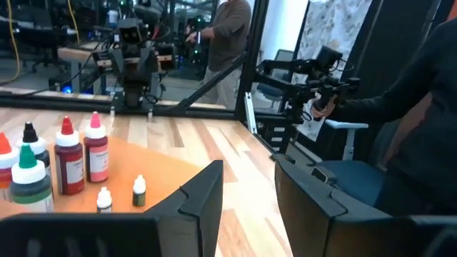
Horizontally, the small bottle at (96, 139) is offset from the gripper to the left.
The approach depth from the fingertips to the small bottle at (96, 139) is about 9.6 inches.
